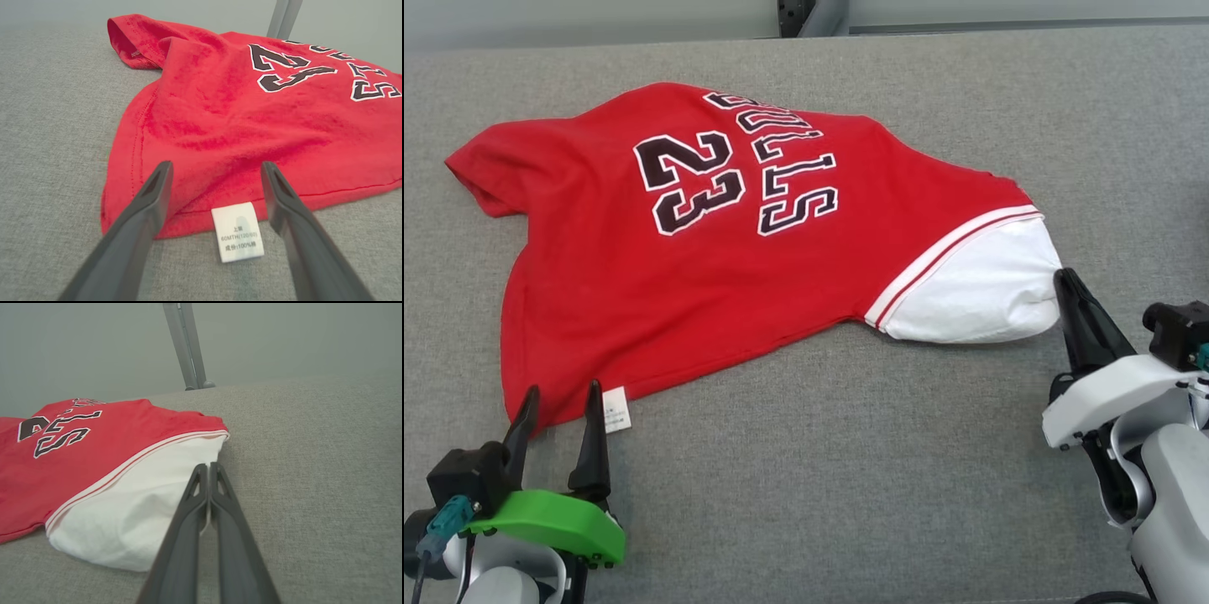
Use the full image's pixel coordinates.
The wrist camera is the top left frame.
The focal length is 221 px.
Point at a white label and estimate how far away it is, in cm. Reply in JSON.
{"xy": [237, 233], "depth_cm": 12.6}
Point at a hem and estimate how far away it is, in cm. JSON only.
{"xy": [192, 222], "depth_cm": 13.2}
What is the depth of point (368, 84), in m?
0.23
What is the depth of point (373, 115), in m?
0.21
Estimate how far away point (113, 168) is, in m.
0.14
